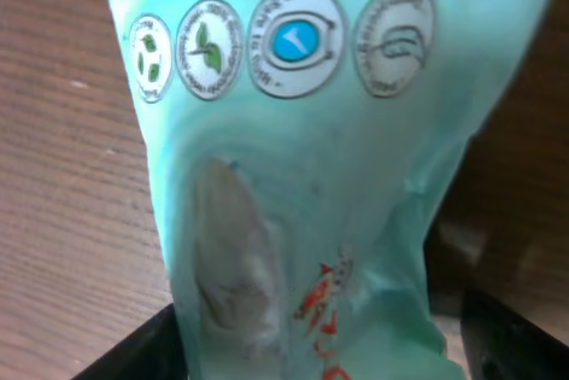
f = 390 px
Operator: Determine whether the packet at (320, 80) is within 6 in of the end-effector fingertips.
Robot: Yep
